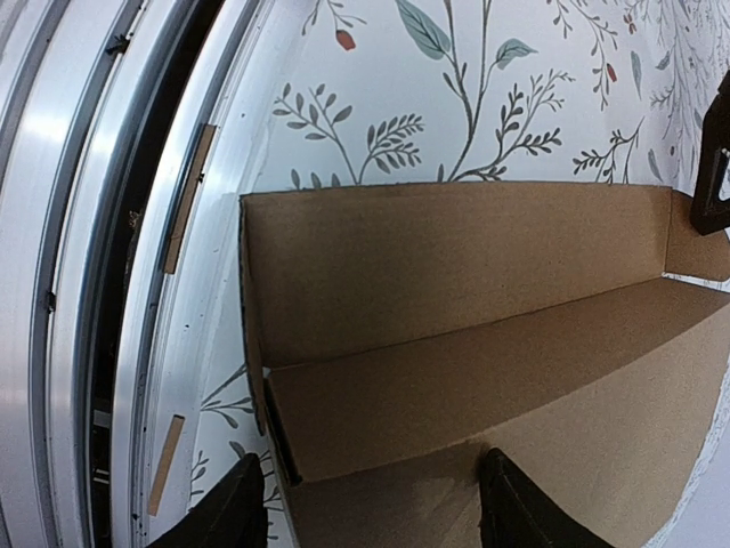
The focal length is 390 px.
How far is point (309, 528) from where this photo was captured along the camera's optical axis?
74mm

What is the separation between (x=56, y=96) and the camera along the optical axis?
89 mm

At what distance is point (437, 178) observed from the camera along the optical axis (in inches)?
5.54

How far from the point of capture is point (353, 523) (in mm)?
77

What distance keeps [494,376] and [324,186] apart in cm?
8.1

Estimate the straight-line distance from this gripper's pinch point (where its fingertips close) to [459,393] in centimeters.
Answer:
3.2

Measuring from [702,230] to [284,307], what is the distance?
24.1cm

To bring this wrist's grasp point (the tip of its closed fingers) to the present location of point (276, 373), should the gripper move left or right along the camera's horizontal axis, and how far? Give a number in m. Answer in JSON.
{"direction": "left", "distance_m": 0.030}

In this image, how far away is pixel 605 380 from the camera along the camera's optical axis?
10.0 cm

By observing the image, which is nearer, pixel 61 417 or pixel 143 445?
pixel 61 417

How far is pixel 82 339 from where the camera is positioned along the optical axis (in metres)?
0.109

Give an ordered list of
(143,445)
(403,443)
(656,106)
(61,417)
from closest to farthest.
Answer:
1. (403,443)
2. (61,417)
3. (143,445)
4. (656,106)

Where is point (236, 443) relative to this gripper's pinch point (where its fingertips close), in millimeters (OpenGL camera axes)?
(-50, -11, -37)

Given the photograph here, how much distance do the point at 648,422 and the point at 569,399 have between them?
65 millimetres

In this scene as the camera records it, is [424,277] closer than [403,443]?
No

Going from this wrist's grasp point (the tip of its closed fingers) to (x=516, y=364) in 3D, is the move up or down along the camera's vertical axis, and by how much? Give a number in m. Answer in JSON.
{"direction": "up", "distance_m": 0.024}

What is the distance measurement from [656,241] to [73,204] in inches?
11.36

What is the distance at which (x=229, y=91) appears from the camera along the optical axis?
0.117 m

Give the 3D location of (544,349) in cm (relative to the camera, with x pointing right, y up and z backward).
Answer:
(6.1, -2.6, -12.1)

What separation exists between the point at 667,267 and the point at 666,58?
0.151m

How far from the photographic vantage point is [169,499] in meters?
0.140

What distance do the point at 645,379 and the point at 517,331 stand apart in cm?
5.3

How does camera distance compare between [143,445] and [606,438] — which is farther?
[143,445]

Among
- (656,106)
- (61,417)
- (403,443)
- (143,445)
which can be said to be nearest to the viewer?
(403,443)

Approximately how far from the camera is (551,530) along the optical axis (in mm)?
55

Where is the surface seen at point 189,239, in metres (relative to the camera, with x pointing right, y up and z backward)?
(-0.062, 0.012, -0.128)

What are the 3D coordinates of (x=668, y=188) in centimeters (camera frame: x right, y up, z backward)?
(19.3, 5.3, -19.3)
